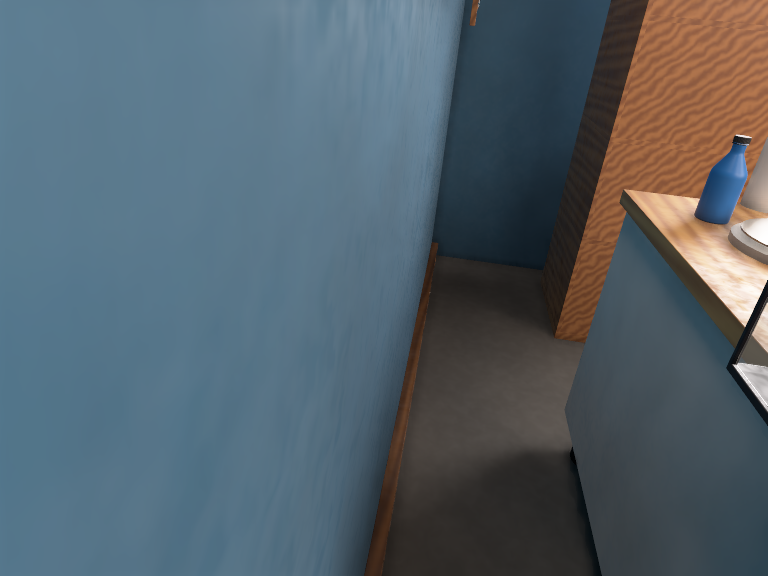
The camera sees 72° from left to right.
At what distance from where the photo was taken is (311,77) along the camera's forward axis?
0.775 ft

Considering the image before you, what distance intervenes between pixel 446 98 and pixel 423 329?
3.099 ft

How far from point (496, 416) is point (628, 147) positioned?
1145 millimetres

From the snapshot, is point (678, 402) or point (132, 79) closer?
point (132, 79)

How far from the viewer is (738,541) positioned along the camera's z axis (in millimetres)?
775

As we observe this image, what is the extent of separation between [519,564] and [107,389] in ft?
5.024

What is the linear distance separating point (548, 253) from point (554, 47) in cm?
103.3

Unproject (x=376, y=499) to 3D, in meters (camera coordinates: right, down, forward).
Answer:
(-0.019, 0.523, 1.306)

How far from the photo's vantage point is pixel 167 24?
0.120 metres

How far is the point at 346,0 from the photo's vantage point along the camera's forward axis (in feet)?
0.911

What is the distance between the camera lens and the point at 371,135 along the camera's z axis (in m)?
0.421

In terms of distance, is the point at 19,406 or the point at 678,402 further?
the point at 678,402

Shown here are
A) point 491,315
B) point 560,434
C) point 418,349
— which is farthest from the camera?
point 491,315

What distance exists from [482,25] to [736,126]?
125.9cm

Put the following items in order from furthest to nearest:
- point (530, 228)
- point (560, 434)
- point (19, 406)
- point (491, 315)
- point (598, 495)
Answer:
1. point (530, 228)
2. point (491, 315)
3. point (560, 434)
4. point (598, 495)
5. point (19, 406)

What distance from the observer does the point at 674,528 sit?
96.1 centimetres

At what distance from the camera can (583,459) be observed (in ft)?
5.005

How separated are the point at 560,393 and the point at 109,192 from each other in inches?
84.90

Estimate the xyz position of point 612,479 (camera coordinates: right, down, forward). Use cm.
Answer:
(55.7, 46.7, 128.7)

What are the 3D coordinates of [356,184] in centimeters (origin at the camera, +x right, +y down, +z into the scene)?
(-2.0, -7.6, 38.7)

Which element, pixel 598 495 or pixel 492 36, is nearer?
pixel 598 495

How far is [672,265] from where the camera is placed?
1.086 m

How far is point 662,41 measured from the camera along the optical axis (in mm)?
1860
